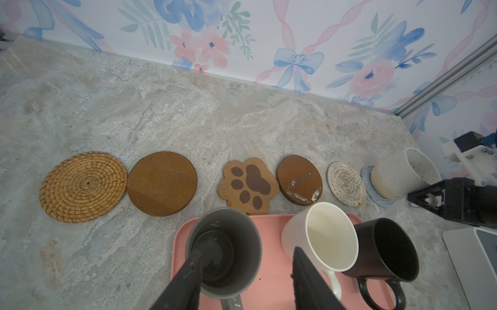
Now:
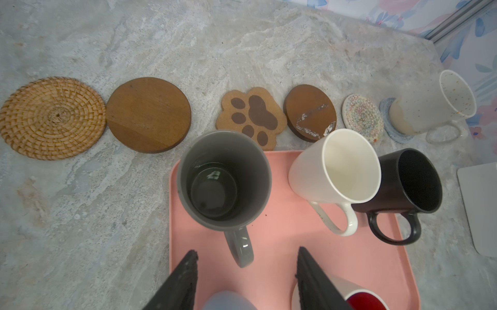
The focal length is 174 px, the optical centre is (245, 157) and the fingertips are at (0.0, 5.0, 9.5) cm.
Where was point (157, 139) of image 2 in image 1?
[167, 204]
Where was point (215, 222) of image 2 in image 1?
[211, 288]
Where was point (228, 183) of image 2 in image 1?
[225, 244]
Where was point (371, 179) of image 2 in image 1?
[350, 248]
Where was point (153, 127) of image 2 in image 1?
[164, 193]
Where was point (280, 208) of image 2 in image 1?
[274, 272]
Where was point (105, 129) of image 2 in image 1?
[124, 195]
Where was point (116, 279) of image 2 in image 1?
out of view
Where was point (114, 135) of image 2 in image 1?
[131, 200]
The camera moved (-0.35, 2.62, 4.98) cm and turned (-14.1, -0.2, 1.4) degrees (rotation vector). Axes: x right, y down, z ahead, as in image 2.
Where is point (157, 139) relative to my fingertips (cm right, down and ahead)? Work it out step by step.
Match in image 1: (167, 204)
Lens distortion: small, but non-square pixels can throw off triangulation
Depth ≈ 23.6 cm
Right of the camera = (x - centre x) · depth / focal length = (157 - 245) · 23.6 / 174 = -11.9 cm
Down from the camera = (y - centre y) · depth / focal length = (139 - 157) · 23.6 / 174 = -2.4 cm
From the fingertips = (right, down, depth) - fingertips = (-11.9, -2.4, 23.6) - (0.0, 5.0, 9.5) = (-11.9, -7.4, 14.1) cm
If I closed now, would that point be between the fingertips? no
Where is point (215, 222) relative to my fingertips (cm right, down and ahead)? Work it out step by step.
Match in image 1: (211, 288)
Lens distortion: small, but non-square pixels can throw off triangulation
Depth ≈ 14.7 cm
Right of the camera ≈ -2.5 cm
Down from the camera ≈ 5.1 cm
From the fingertips = (right, down, depth) - fingertips = (-2.5, 5.1, 14.7) - (0.0, 5.0, 9.5) = (-2.5, 0.1, 5.2) cm
If I closed now, would that point be between the fingertips? no
